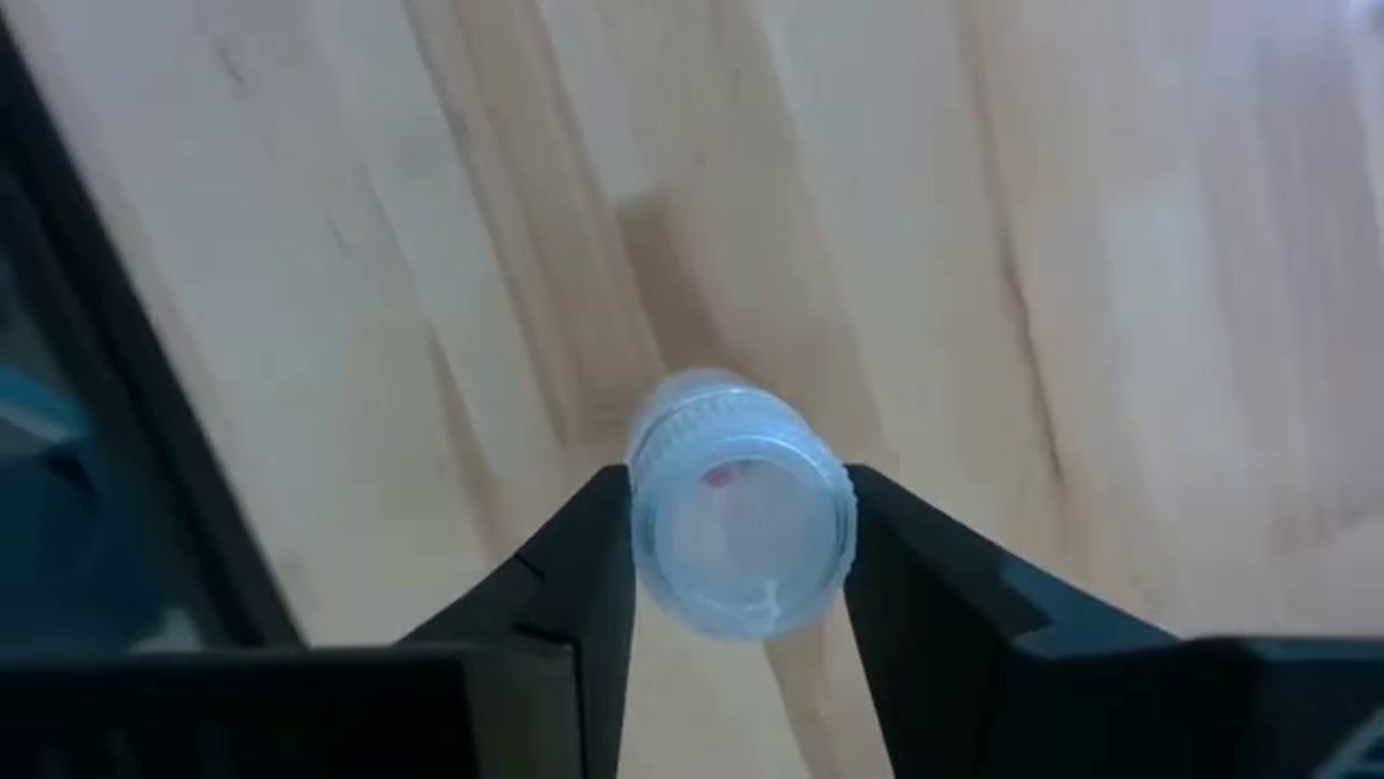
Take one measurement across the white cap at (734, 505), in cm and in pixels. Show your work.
Real size ~ 3.0 cm
Edge pixels: (632, 505), (855, 505)
Size in the image = 855 - 632 = 223 px
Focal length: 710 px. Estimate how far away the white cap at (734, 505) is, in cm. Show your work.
Distance from the camera = focal length * real size / size in the image = 710 * 3.0 / 223 = 9.6 cm
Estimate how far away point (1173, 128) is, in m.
0.162
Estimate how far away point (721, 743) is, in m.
0.171
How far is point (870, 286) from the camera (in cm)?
16.0
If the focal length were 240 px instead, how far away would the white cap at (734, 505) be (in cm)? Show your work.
Distance from the camera = focal length * real size / size in the image = 240 * 3.0 / 223 = 3.2 cm
